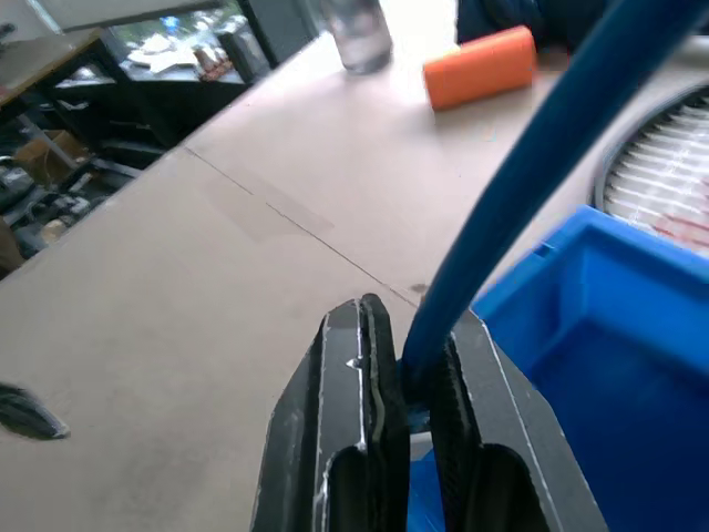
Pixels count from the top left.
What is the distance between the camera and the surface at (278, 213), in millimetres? 437 millimetres.
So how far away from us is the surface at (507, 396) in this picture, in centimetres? 6.4 centimetres.
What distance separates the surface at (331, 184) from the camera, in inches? 17.2 inches.
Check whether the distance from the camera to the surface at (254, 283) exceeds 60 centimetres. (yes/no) No.
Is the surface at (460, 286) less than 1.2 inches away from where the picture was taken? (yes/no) No.
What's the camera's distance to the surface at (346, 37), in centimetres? 56.9 centimetres.
